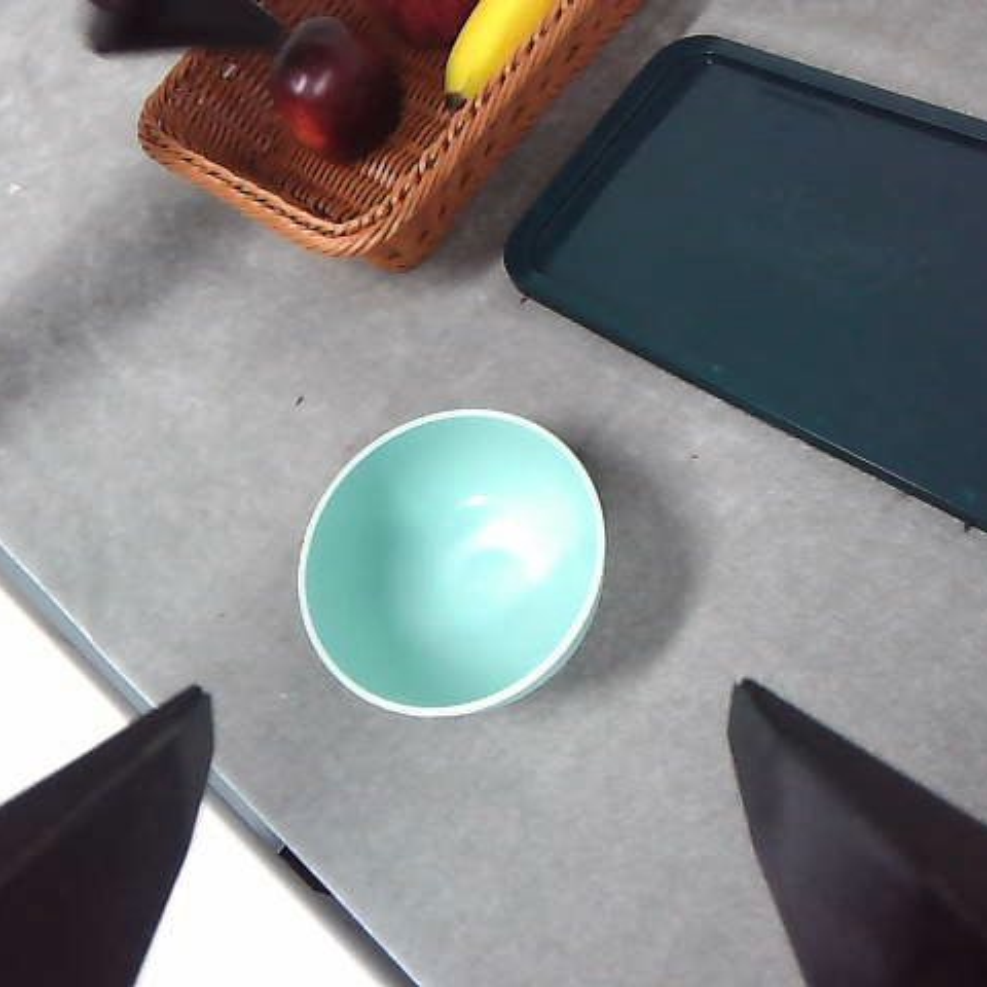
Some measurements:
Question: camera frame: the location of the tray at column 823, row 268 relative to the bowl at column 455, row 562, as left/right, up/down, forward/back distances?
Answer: Right by 0.157m; up by 0.126m; back by 0.001m.

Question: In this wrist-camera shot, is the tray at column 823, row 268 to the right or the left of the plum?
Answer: Right.

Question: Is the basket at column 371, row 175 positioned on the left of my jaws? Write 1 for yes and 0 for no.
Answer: 1

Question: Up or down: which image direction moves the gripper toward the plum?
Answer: Up.

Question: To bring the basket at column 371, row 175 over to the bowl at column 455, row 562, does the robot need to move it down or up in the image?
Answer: Down.

